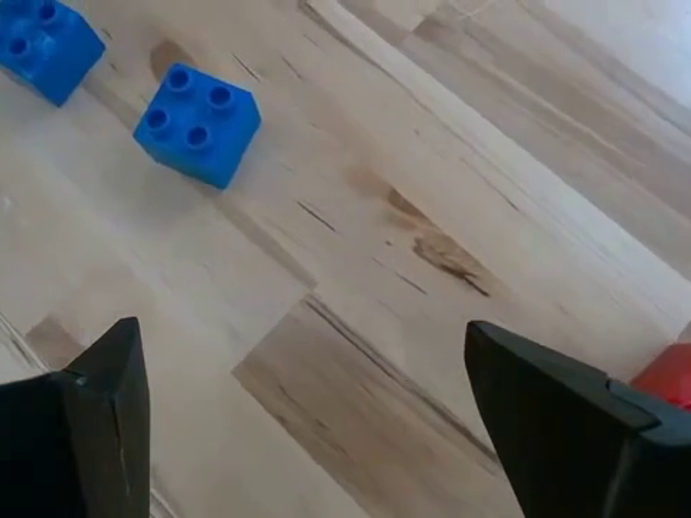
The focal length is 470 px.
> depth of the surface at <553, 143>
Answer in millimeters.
179 mm
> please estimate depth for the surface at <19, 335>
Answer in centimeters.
16.2 cm
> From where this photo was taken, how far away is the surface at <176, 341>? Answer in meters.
0.162 m
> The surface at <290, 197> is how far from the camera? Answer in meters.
0.173 m
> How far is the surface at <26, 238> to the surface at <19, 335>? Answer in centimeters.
3.7 cm
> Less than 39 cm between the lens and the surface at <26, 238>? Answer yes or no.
yes
